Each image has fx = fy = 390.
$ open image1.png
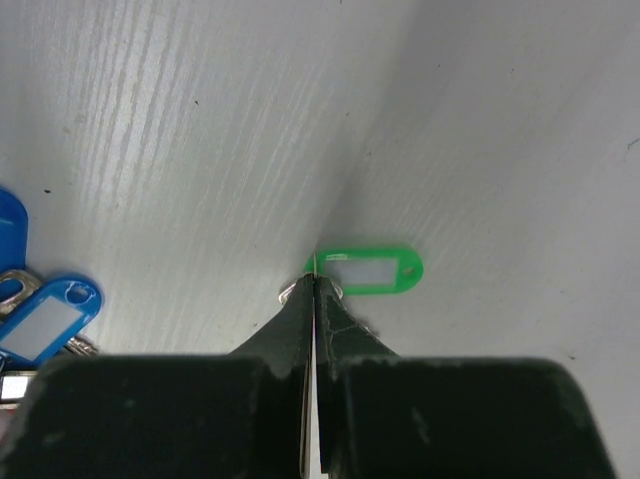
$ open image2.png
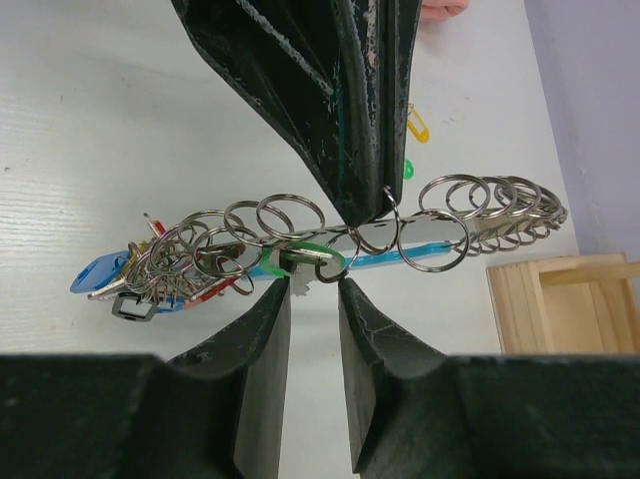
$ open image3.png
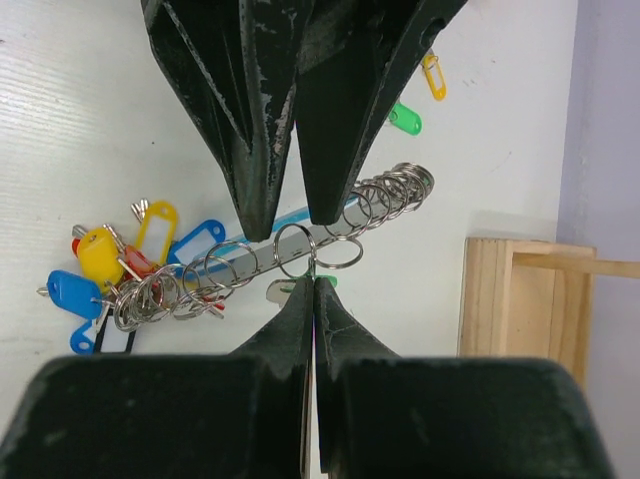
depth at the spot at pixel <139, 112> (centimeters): 25.4
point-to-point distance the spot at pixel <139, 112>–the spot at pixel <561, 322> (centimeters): 60.5
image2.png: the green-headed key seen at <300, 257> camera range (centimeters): 13.4
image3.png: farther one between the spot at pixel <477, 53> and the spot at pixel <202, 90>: spot at pixel <477, 53>
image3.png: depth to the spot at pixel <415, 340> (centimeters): 41.8
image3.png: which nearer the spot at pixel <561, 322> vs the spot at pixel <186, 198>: spot at pixel <186, 198>
